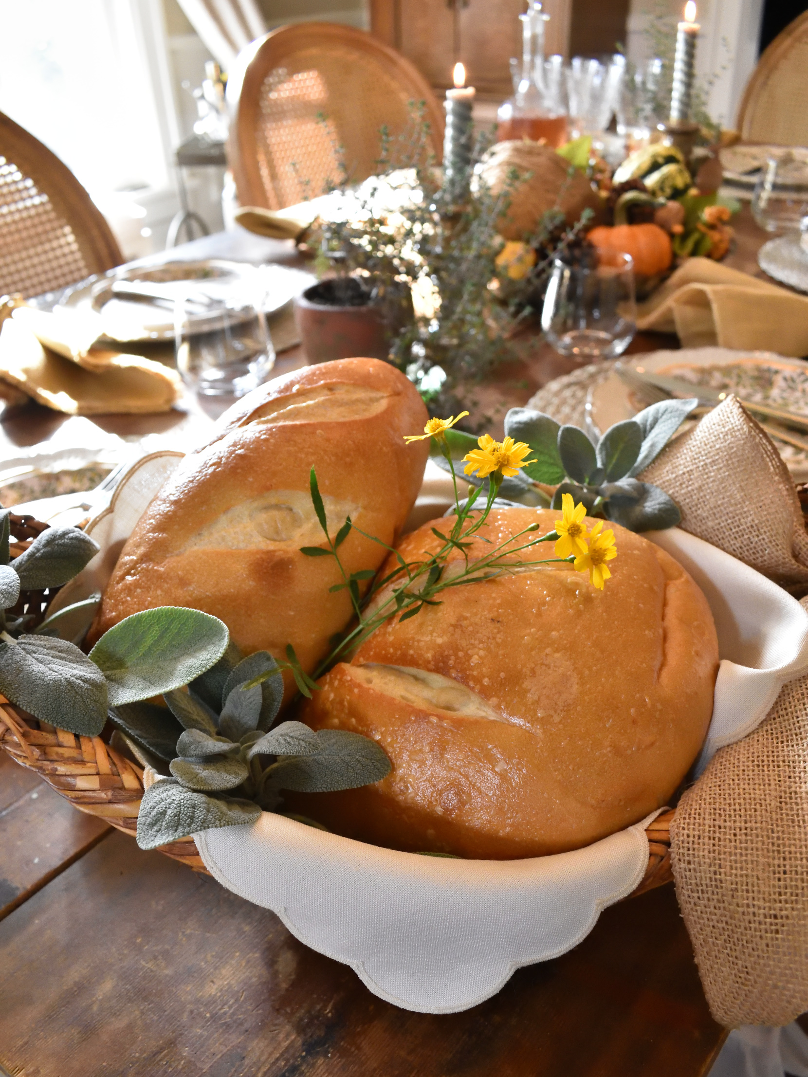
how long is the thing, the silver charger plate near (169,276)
Approx. 0.31 metres
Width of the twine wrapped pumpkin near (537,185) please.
Approx. 0.15 metres
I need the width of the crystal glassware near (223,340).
Approx. 0.11 metres
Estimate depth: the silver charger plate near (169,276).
Approx. 1.58 metres
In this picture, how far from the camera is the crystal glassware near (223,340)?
Approx. 1.35 metres
